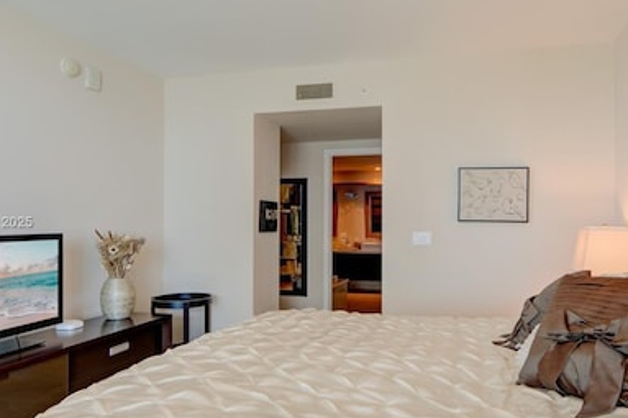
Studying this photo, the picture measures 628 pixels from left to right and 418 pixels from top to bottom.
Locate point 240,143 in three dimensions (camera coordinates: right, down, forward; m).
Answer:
(-0.64, -0.58, 4.11)

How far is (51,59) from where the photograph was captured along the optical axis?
328 cm

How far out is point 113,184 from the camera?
376 centimetres

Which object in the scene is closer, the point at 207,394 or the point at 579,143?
the point at 207,394

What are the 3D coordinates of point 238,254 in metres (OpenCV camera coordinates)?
(-0.66, 0.42, 4.11)

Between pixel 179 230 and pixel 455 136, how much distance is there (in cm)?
257

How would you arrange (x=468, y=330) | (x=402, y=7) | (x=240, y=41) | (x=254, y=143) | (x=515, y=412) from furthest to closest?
(x=254, y=143) → (x=240, y=41) → (x=402, y=7) → (x=468, y=330) → (x=515, y=412)

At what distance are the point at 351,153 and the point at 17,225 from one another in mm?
3423

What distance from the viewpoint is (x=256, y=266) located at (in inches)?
163

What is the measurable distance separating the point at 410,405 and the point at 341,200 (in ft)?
26.0

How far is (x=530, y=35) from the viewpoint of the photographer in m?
3.10

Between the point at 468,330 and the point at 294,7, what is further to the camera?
the point at 294,7

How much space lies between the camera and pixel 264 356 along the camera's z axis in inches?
67.1

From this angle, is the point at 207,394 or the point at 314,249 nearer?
the point at 207,394

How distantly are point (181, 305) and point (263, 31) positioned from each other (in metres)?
2.23

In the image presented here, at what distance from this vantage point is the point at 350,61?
3.74 metres

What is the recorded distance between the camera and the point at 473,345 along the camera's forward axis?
1.85 meters

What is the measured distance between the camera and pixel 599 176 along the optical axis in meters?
3.16

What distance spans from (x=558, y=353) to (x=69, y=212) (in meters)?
3.23

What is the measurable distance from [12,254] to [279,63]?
92.2 inches

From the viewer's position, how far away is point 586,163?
3.19 meters

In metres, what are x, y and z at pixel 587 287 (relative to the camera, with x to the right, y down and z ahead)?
(0.92, 0.26, 1.44)

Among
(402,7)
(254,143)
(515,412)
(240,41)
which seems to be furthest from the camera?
(254,143)
